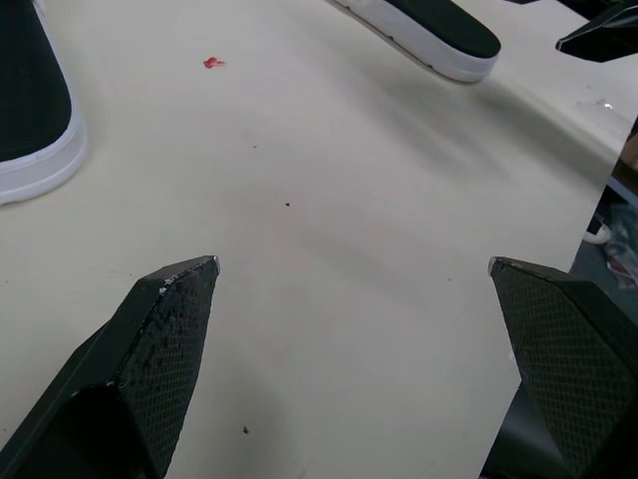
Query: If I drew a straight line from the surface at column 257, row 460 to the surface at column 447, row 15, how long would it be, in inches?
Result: 14.6 inches
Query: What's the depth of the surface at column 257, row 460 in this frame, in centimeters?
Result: 12.2 centimeters
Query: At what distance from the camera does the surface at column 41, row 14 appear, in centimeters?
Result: 20.6 centimeters
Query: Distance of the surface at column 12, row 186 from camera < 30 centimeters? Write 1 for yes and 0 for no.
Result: 1
